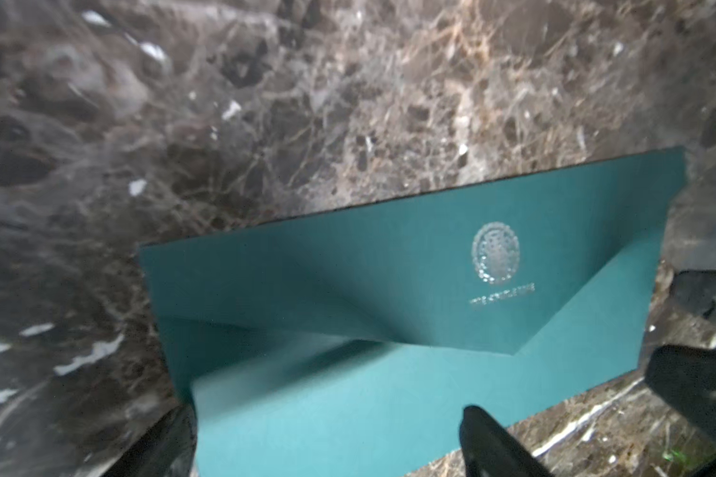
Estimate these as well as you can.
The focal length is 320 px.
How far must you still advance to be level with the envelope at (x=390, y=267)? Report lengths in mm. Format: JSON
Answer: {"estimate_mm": 29}
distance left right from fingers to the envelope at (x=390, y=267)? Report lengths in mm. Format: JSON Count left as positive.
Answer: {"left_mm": -24}
